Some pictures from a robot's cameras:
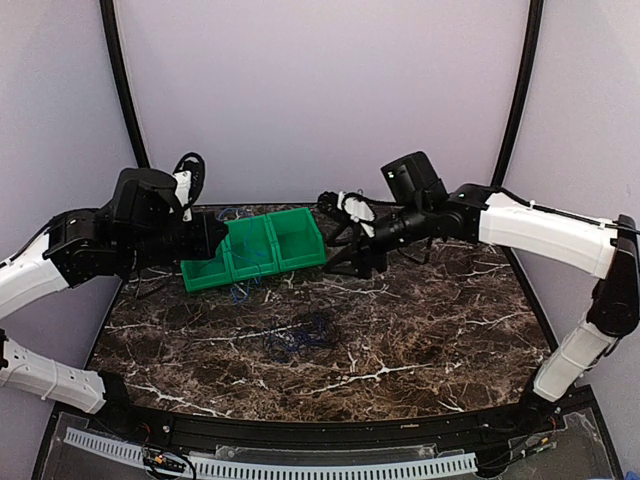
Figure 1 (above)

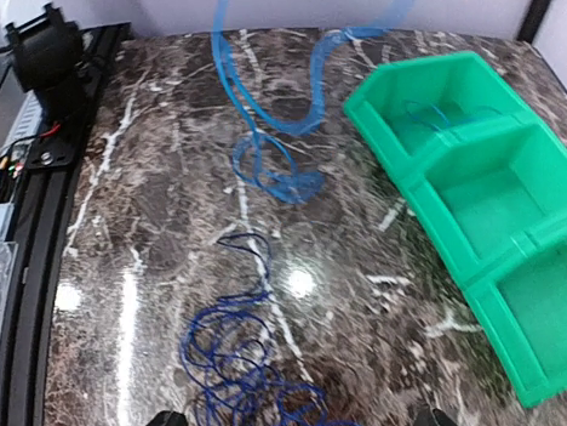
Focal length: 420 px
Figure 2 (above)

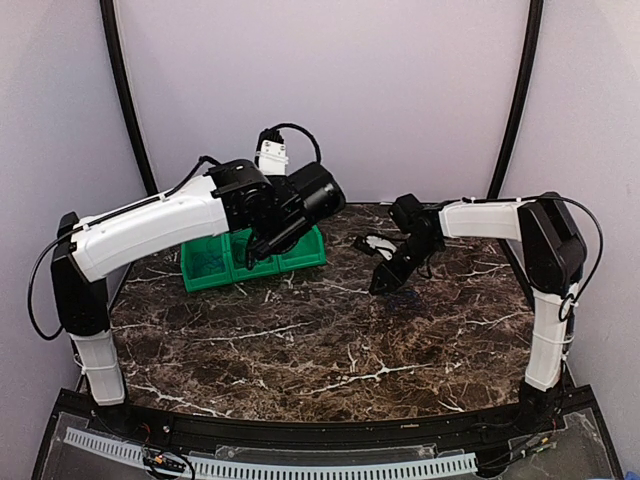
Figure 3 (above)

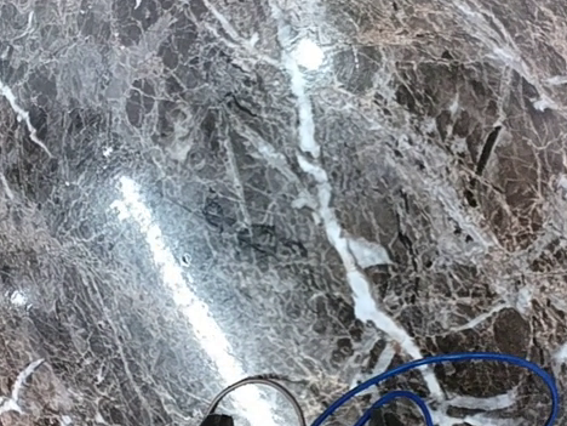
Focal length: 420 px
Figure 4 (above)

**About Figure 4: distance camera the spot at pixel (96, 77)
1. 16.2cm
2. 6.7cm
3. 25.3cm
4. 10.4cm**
1

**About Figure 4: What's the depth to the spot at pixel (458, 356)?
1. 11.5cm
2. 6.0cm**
1

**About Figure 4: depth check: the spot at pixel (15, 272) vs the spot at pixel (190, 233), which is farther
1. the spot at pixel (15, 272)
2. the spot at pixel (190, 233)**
1

